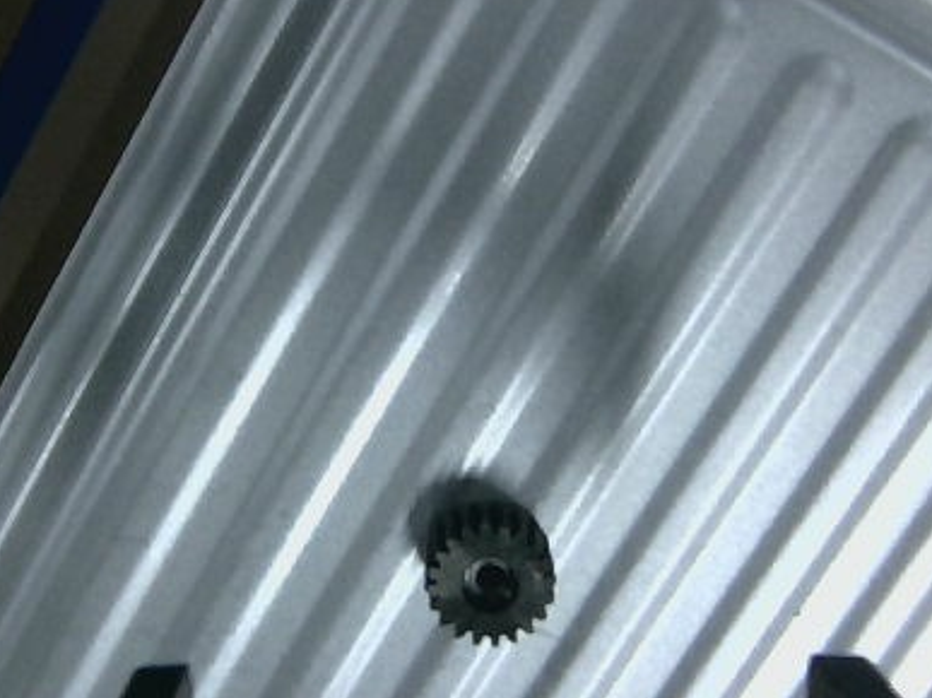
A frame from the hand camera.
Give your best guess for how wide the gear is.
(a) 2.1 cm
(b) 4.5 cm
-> (a)
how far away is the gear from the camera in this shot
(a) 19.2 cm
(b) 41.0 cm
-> (a)
